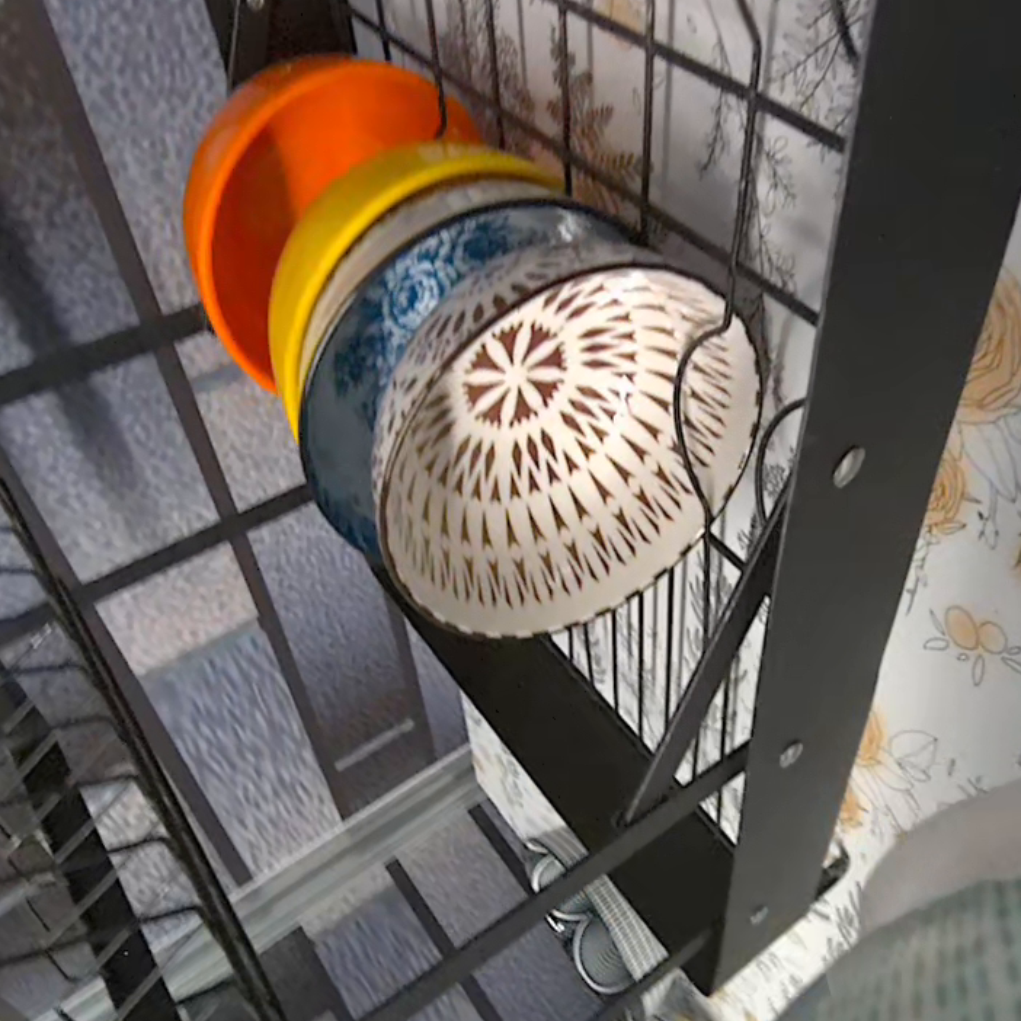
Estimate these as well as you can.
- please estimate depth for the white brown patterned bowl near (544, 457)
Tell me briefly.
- About 12.3 inches.
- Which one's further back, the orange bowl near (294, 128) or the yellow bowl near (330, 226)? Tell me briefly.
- The orange bowl is deeper.
